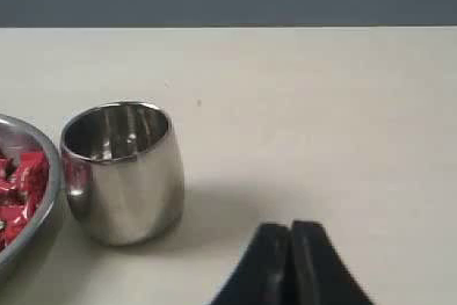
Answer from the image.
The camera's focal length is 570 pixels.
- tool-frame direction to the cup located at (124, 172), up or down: down
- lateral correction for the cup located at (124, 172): left
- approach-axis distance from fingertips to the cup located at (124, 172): 200 millimeters
